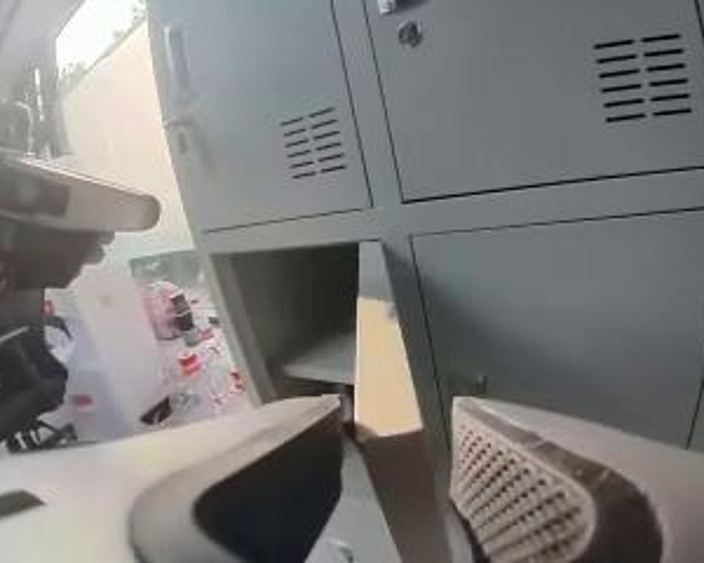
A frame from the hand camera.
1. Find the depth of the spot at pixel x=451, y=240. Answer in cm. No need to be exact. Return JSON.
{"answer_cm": 30}
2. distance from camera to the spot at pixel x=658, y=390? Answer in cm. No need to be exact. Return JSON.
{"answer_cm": 25}
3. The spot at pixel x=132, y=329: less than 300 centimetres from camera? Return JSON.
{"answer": true}
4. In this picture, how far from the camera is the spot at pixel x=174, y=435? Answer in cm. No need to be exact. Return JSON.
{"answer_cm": 8}
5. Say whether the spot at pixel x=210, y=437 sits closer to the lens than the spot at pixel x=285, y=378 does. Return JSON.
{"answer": true}
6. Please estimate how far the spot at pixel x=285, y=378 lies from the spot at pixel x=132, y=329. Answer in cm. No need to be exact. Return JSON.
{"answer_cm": 125}
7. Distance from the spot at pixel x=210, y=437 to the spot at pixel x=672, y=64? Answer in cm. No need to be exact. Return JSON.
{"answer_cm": 33}
